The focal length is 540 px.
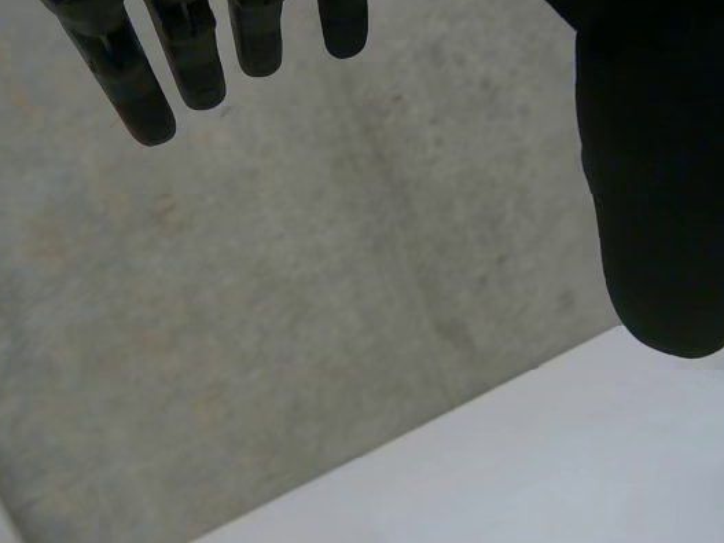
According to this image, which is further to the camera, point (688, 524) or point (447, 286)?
point (447, 286)

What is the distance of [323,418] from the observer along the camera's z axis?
2.383 ft

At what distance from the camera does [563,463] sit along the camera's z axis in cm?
55.0

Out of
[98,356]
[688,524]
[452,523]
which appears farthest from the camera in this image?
[98,356]

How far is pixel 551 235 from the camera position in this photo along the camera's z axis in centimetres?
77.5

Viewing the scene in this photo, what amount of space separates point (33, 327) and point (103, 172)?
204 millimetres

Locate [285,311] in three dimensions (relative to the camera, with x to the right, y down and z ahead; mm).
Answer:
(-100, 52, 704)

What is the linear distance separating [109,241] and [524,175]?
0.554 meters

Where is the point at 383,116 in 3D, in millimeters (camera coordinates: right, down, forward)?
(29, -205, 710)

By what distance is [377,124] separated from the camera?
27.90 inches

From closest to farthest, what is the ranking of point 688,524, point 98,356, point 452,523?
point 688,524, point 452,523, point 98,356

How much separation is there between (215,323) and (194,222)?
131 mm

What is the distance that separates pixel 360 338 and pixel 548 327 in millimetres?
281

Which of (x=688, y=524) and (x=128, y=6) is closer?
(x=688, y=524)

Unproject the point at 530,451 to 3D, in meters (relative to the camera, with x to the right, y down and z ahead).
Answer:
(0.186, 0.198, 0.594)

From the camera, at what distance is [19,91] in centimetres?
61.6

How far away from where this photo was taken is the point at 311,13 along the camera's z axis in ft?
2.227

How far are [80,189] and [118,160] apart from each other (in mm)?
56

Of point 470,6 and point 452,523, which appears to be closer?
point 452,523

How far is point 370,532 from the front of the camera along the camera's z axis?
1.876 ft

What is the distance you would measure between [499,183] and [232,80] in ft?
1.248

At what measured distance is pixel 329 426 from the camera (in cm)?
72.8

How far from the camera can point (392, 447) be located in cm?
73.0
